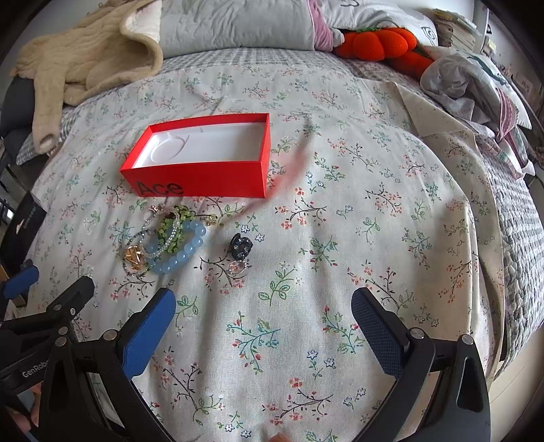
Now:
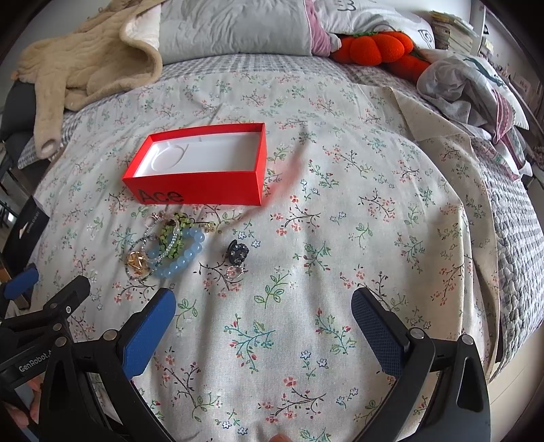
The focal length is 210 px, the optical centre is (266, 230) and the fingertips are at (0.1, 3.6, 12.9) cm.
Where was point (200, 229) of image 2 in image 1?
[201, 223]
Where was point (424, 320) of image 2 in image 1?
[432, 318]
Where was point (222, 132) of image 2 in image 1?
[224, 122]
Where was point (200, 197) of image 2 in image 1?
[201, 188]
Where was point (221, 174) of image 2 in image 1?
[223, 164]
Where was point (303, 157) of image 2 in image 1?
[308, 149]
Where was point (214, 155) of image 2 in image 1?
[216, 145]
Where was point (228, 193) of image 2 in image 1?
[231, 184]
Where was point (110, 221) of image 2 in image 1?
[107, 215]
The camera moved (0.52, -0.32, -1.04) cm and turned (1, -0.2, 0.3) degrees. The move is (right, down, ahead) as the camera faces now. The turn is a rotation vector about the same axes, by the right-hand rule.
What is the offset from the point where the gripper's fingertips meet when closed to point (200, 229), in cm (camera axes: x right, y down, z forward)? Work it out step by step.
Match in image 1: (201, 223)
Lens distortion: small
Without the rotation = (201, 223) rotated by (-1, 0.2, -0.3) degrees = (202, 227)
Shift in x = 202 - 200 = 2 px, too small to triangulate
Depth ≈ 23.3 cm
Right of the camera ≈ -7.5 cm
Down from the camera ≈ 0.0 cm
Offset = (right, down, depth) - fingertips = (-7.5, 0.0, 23.3) - (0.1, 3.6, 12.9) = (-7.6, -3.6, 10.4) cm
Is that point where the fingertips would close? no
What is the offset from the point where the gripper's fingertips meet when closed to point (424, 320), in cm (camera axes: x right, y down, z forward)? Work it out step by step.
Match in image 1: (432, 318)
Lens distortion: too large to triangulate
Depth ≈ 16.4 cm
Right of the camera ≈ 17.3 cm
Down from the camera ≈ 9.9 cm
Offset = (right, down, depth) - fingertips = (17.3, 9.9, 16.4) - (0.1, 3.6, 12.9) = (17.2, 6.3, 3.5) cm
Is that point where the fingertips would close? no
